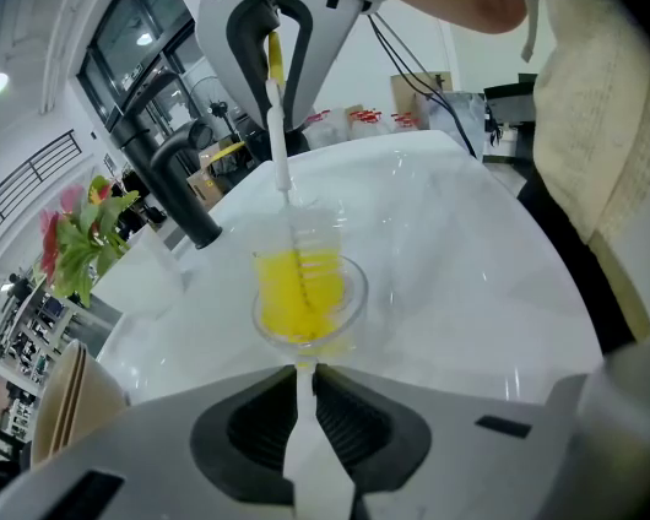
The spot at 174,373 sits 9.3 cm from the camera.
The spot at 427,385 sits 6.7 cm from the camera.
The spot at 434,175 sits 19.5 cm from the camera.
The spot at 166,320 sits 13.3 cm from the camera.
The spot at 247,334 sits 11.0 cm from the camera.
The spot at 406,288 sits 10.6 cm from the camera.
